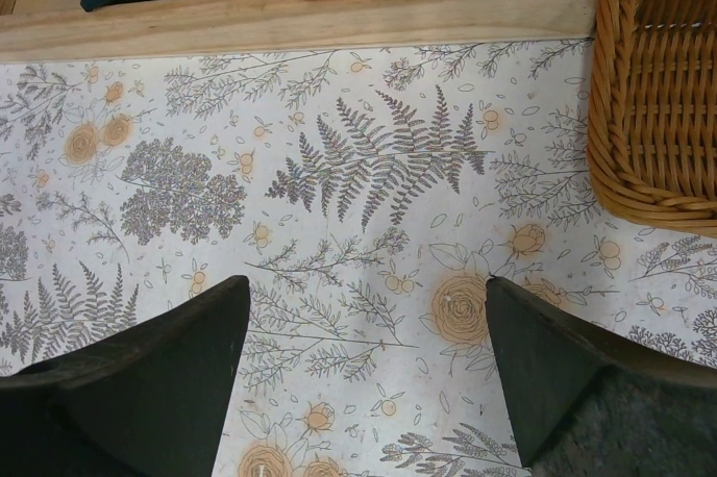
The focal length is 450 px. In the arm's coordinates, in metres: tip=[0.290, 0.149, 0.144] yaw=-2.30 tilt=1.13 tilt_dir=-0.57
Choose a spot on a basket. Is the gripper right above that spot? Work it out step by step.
Basket: at (697, 148)
Going straight down, the gripper lands at: (440, 306)
Gap right in the picture: about 0.145 m
Gap up in the picture: about 0.081 m
Picture right, in the arm's axes = (cos(yaw), sin(yaw)) = (cos(-2.30), sin(-2.30)) = (-0.666, -0.746)
Picture up, in the arm's axes = (-sin(yaw), cos(yaw)) = (0.746, -0.666)
Move = gap right * picture right + gap up * picture up = 0.145 * (-0.666, -0.746) + 0.081 * (0.746, -0.666) = (-0.036, -0.162) m
Goal = tip + move = (0.290, 0.149) + (-0.036, -0.162) = (0.254, -0.013) m
Length of the move = sqrt((-0.036)^2 + (-0.162)^2) = 0.166 m
Lined up (within 0.02 m)? 0.166 >= 0.02, so no
